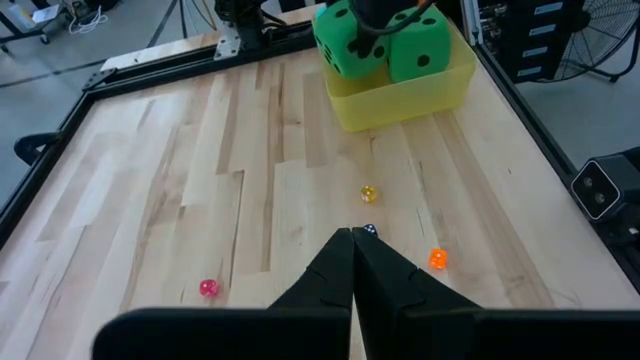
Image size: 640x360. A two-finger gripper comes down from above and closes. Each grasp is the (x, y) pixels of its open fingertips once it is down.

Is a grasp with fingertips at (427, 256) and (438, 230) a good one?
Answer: No

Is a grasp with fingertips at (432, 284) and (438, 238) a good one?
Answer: Yes

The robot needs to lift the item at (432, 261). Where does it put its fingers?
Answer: [[425, 268], [447, 251]]

